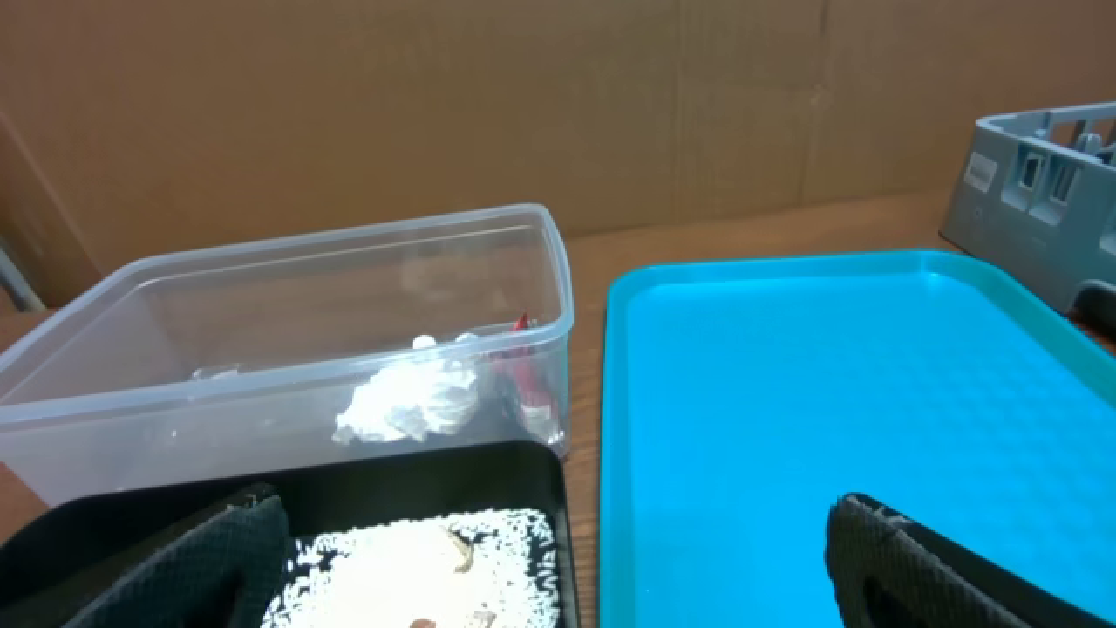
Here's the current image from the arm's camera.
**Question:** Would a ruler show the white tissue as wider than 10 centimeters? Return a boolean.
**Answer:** False

